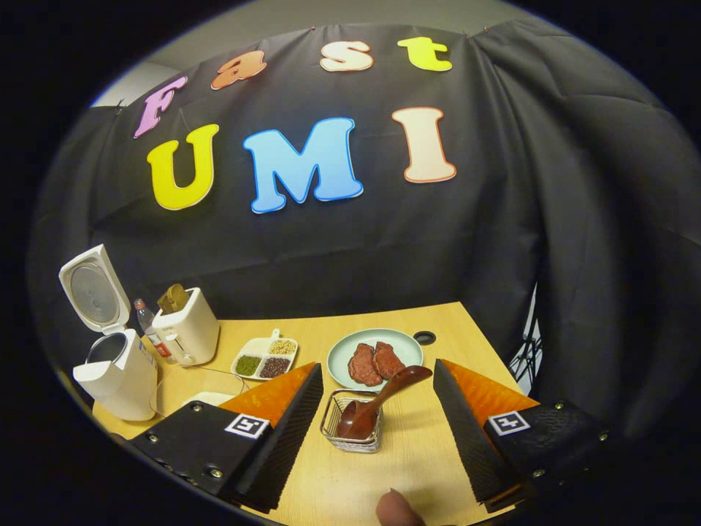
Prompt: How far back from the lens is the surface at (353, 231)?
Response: It's about 68 cm away.

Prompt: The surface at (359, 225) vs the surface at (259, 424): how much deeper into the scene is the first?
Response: Around 60 cm, I think.

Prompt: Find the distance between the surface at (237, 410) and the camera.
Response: Roughly 8 cm from the viewpoint.

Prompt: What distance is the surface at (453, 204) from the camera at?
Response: The camera is 62 cm from the surface at (453, 204).

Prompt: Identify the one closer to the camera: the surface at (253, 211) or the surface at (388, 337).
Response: Pretty sure it's the surface at (388, 337).

